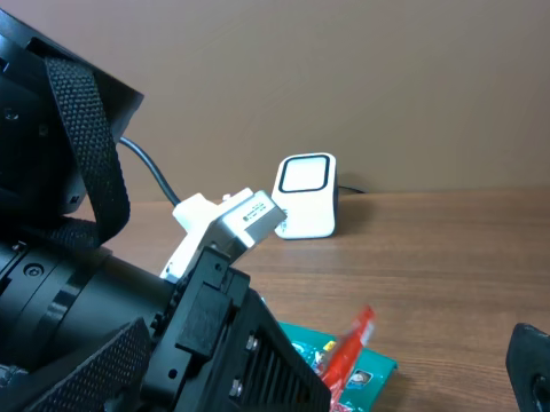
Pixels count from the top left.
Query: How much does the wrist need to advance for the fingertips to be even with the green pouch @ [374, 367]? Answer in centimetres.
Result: 13.9 cm.
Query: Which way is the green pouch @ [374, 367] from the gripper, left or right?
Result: Right.
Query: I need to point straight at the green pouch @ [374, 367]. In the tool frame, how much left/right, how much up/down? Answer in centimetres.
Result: Right: 3.4 cm and down: 16.5 cm.
